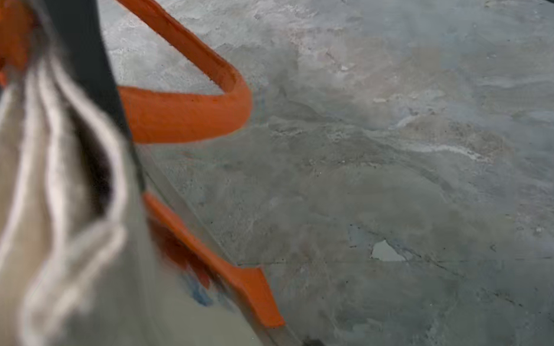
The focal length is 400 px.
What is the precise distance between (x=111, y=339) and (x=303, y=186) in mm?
289

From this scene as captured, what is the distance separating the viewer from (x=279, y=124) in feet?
1.266

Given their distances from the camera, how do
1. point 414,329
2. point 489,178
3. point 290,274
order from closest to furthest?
point 414,329
point 290,274
point 489,178

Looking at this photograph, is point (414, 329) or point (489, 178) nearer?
point (414, 329)

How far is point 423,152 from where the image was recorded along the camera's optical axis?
1.179ft

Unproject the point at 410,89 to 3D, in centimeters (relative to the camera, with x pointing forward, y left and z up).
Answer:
(40.5, -12.2, 7.6)

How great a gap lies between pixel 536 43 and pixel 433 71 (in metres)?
0.100

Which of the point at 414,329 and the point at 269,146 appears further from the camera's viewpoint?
the point at 269,146

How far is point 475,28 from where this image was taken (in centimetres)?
44.9

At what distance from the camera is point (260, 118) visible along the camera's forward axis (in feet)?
1.289

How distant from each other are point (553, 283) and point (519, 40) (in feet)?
0.789

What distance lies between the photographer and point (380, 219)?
0.324 meters

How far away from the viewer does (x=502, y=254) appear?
12.07 inches

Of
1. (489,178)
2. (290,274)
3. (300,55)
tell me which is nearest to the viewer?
(290,274)

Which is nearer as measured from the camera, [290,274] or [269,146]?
[290,274]

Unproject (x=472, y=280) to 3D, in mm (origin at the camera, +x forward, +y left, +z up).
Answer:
(297, -123, -64)

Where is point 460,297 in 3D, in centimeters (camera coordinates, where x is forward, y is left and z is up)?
(29.0, -11.4, -7.3)

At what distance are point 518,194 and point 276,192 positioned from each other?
6.92 inches

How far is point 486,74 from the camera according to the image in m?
0.410

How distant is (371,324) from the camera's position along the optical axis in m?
0.280

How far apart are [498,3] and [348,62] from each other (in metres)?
0.174

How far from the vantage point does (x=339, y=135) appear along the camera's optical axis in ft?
1.233

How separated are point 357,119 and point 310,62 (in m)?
0.092
